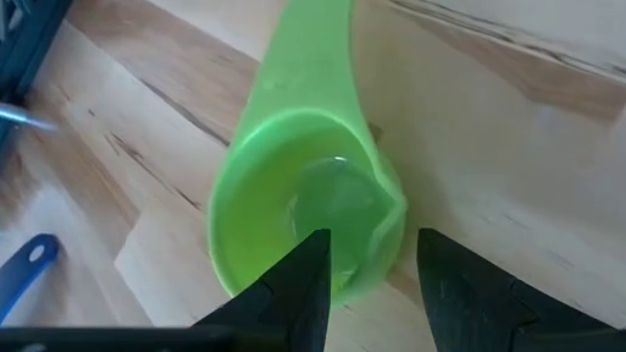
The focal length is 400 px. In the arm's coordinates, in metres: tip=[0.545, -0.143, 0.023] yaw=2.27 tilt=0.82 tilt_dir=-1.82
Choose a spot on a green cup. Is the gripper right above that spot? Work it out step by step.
Green cup: at (305, 205)
Where the gripper would land: (417, 256)
Offset right in the image ≈ -0.039 m
Offset up in the image ≈ 0.019 m
Image right, in the arm's axes = (cos(yaw), sin(yaw)) = (cos(2.27), sin(2.27)) = (-0.644, 0.765)
Image up, in the arm's axes = (-sin(yaw), cos(yaw)) = (-0.765, -0.644)
Move = offset right × image right + offset up × image up = -0.039 × (-0.644, 0.765) + 0.019 × (-0.765, -0.644) = (0.011, -0.042) m
Goal = tip + move = (0.545, -0.143) + (0.011, -0.042) = (0.556, -0.185) m
Length of the move = √(0.011² + (-0.042)²) = 0.043 m
Lined up (within 0.02 m)? 0.043 ≥ 0.02, so no
